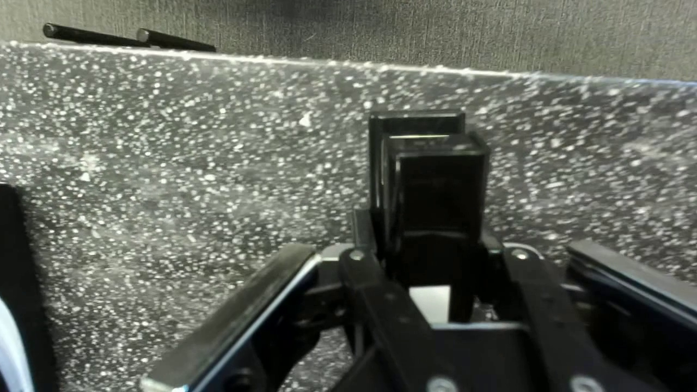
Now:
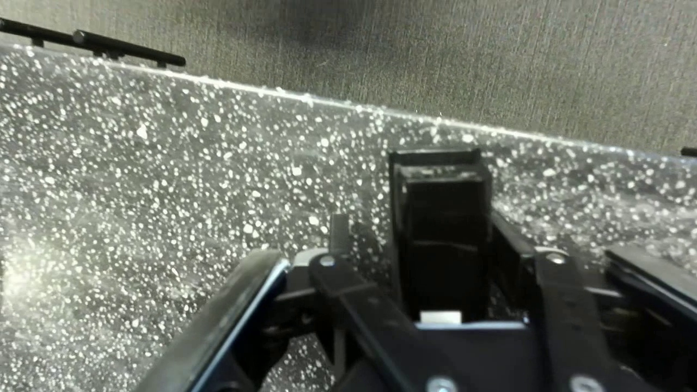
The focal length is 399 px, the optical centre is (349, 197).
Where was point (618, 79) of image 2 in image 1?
[594, 24]
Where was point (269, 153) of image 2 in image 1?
hidden
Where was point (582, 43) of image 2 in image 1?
out of view
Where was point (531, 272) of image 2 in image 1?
on the gripper
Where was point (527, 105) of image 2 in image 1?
[513, 58]
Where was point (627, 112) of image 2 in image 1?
[604, 55]
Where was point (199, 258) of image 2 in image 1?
hidden
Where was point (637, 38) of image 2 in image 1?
out of view
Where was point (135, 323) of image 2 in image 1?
hidden
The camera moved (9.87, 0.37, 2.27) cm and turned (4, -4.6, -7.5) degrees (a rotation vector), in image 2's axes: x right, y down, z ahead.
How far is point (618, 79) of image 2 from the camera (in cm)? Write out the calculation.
In image 1: (594, 24)
Lens distortion: small
Without the rotation = (594, 24) rotated by (-4, 4.6, 7.5) degrees = (653, 84)
Disparity in x = 653 - 618 = 35 px
Pixels from centre = 653 - 349 = 304 px
Depth = (focal length * move right - pixels from centre * move ahead) / disparity = (399 * 9.87 - 304 * 2.27) / 35 = (3938.13 - 690.08) / 35 = 3248.05 / 35 = 92.8 cm
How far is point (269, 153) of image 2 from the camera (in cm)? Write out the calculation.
In image 1: hidden, so can't triangulate
Estimated depth ≈ 18.0 cm
